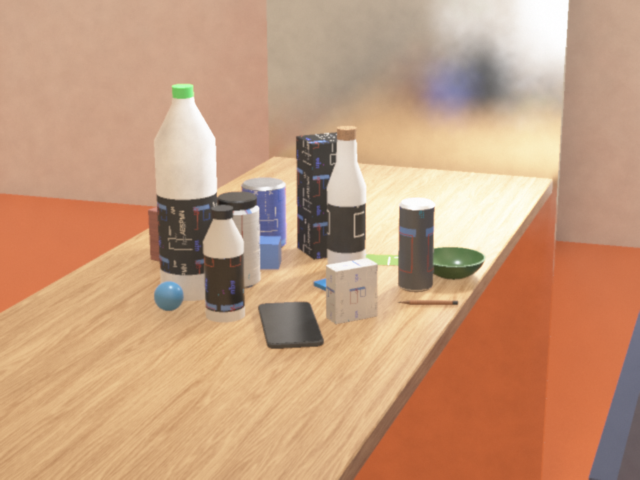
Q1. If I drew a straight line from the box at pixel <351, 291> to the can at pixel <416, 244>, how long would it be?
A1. 16 cm

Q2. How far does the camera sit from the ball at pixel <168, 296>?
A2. 167 cm

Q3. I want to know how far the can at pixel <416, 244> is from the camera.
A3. 174 cm

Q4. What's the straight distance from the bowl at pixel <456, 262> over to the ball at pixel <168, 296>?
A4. 48 cm

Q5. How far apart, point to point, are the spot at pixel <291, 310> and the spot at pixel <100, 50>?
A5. 402 cm

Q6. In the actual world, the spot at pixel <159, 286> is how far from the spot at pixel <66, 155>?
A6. 413 cm

